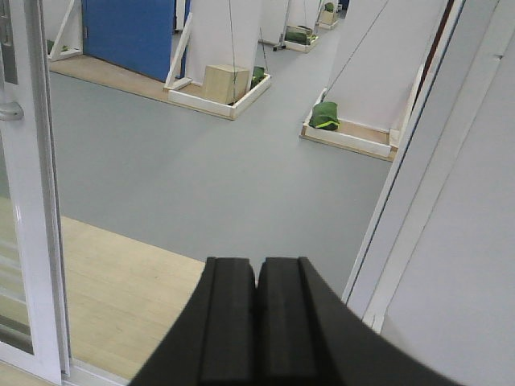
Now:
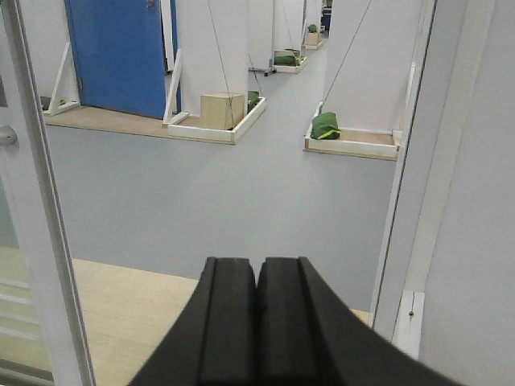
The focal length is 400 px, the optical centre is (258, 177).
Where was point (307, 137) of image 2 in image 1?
[305, 124]
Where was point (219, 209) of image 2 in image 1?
[208, 185]
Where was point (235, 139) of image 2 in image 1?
[234, 115]
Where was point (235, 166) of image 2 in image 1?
[230, 142]
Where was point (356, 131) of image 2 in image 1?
[353, 124]
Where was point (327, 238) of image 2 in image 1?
[309, 230]
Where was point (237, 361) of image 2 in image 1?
on the gripper
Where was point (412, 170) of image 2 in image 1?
[393, 209]
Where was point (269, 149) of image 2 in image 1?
[266, 130]
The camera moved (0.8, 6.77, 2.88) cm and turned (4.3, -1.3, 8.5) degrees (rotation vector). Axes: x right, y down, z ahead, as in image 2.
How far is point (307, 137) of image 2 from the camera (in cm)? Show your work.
Same point in image 1: (305, 124)
Lens distortion: small
Corrected for the turn = (305, 124) rotated by (-4.3, 1.3, -8.5) degrees = (308, 147)
Parallax in y = 147 − 137 = 10 px
Pixels from centre = 147 − 177 = -30 px
Depth = (focal length × move down − pixels from centre × move ahead) / parallax = (400 × 6.77 − (-30) × 2.88) / 10 = (2708 − (-86.4)) / 10 = 2794.4 / 10 = 279.4 cm
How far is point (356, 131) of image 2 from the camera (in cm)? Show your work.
Same point in image 1: (353, 124)
Lens distortion: small
Corrected for the turn = (353, 124) rotated by (-4.3, 1.3, -8.5) degrees = (355, 140)
Parallax in y = 140 − 131 = 9 px, too small to triangulate
Depth ≈ 317.2 cm
